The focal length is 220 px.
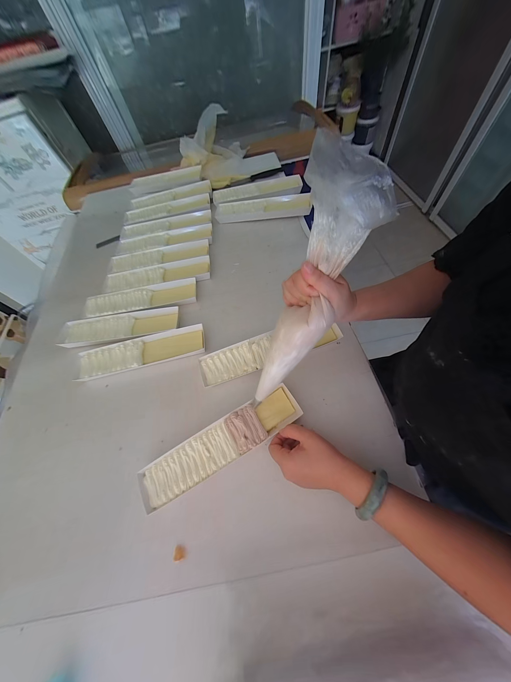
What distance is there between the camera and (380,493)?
0.28m

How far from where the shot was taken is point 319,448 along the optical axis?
0.33 metres

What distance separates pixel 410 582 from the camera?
289 mm

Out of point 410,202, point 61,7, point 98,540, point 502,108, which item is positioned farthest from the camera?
point 410,202

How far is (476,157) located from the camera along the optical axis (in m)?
1.56

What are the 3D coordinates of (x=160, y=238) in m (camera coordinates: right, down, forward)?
(-0.298, -0.321, 0.705)

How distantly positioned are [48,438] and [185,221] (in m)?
0.67

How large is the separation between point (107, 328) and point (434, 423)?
25.21 inches

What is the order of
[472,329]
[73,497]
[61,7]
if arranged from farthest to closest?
[61,7] → [73,497] → [472,329]

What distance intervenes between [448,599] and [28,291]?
2.27 meters

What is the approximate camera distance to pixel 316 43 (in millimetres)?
1353

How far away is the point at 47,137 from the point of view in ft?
3.08

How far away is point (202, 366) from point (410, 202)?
266.7 centimetres

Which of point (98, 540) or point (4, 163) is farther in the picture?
point (4, 163)

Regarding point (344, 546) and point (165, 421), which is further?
point (165, 421)

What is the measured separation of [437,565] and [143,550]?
15.63 inches

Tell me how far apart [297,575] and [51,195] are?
5.561 ft

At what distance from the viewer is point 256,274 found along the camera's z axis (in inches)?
23.93

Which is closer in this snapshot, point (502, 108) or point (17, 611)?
point (17, 611)

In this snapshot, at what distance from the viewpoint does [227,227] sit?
0.72m

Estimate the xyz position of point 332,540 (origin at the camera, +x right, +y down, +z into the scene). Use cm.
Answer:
(11.5, 29.7, 33.5)

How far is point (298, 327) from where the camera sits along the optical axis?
313 millimetres

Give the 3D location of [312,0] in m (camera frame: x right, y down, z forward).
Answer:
(0.292, -1.728, 1.138)
